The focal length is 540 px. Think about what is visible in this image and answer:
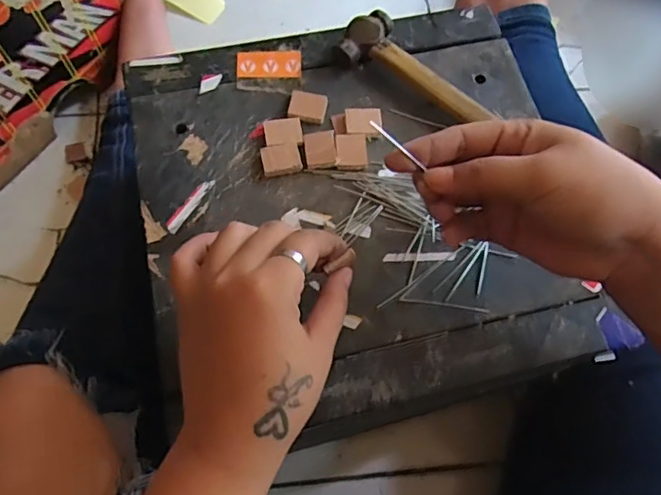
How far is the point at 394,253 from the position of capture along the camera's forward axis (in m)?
0.340

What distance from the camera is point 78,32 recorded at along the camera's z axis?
55.2cm

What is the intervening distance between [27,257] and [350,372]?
39.9cm

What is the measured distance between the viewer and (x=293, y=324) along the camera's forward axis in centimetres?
24.5

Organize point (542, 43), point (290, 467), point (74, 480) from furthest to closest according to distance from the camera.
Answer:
point (542, 43) > point (290, 467) > point (74, 480)

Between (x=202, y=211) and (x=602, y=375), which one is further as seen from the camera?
(x=602, y=375)

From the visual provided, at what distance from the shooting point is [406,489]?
476 millimetres

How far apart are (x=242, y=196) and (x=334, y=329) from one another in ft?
0.397

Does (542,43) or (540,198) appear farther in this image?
(542,43)

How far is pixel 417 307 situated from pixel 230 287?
0.130 metres

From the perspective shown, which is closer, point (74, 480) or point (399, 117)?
point (74, 480)

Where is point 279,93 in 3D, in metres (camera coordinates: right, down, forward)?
(-0.036, -0.108, 0.381)

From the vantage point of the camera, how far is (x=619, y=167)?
0.780 ft

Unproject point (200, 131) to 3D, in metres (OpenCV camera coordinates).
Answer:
(-0.088, -0.078, 0.367)

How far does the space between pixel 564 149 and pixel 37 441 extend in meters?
0.340

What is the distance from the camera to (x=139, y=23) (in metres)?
0.576

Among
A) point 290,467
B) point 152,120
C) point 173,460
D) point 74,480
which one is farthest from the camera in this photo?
point 290,467

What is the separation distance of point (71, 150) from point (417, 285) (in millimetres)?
448

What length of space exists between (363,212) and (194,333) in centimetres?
13.8

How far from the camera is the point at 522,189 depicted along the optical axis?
0.827 feet

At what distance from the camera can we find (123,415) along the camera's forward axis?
0.346 m

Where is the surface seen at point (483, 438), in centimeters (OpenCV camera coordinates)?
(13.6, 17.0, 48.5)

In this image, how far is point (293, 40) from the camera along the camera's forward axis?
0.400 metres
